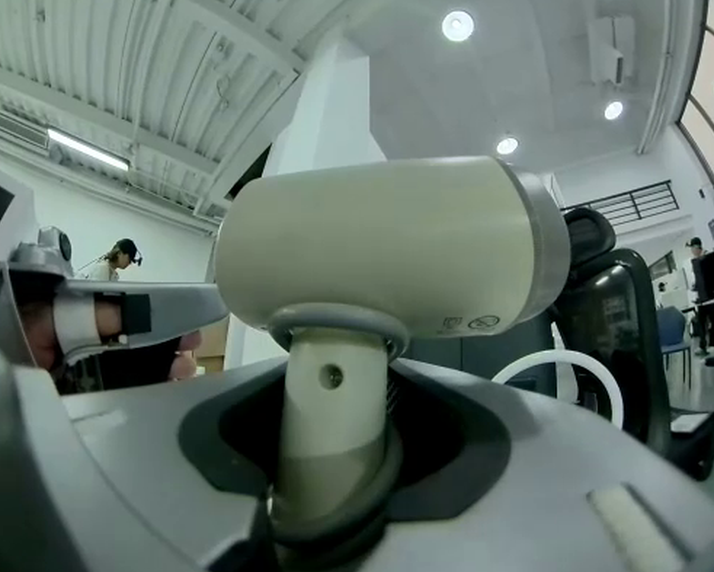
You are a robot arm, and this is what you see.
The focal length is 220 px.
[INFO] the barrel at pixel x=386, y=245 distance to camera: 7.4 cm
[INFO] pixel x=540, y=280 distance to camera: 7.5 cm
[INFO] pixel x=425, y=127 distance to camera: 434.6 cm
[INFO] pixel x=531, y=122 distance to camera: 347.2 cm
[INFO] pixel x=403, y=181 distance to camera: 7.6 cm
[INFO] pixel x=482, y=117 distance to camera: 373.3 cm
